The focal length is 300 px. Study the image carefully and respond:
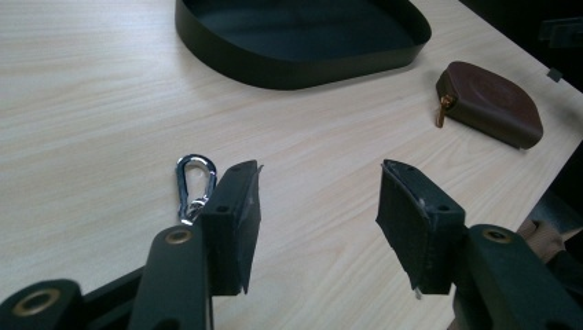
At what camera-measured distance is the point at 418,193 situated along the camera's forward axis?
7.9 cm

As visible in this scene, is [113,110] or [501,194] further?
[501,194]

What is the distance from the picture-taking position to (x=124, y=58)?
0.687 ft

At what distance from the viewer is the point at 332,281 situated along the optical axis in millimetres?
164

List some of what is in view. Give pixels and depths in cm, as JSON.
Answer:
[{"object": "carabiner", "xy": [193, 186], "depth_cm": 17.0}]

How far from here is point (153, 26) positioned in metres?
0.238

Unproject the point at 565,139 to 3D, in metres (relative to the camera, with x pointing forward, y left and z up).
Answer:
(0.361, -0.337, 0.030)

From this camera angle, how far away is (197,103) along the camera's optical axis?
20.6cm

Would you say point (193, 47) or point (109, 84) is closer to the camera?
point (109, 84)

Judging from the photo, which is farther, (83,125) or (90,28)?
(90,28)

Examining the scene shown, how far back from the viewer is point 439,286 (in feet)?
0.246

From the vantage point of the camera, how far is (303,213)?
0.183 m

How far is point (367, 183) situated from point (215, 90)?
0.130m

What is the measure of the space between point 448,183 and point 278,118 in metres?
0.148

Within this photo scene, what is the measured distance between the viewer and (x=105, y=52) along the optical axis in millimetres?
207

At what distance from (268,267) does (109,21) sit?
0.219 metres

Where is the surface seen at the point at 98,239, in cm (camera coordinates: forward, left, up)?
(13.9, 9.0, -3.6)

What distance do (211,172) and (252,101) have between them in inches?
2.90
